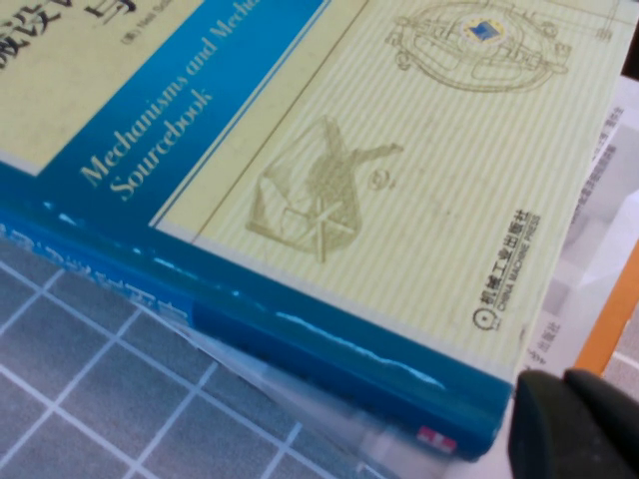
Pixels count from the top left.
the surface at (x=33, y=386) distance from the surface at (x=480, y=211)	22.4 centimeters.
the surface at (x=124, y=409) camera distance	28.1 centimeters.
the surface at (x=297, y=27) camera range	23.1 centimeters.
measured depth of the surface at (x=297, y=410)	18.4 centimeters.
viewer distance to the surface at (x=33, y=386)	28.7 centimeters.
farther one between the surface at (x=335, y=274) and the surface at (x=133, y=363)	The surface at (x=133, y=363).
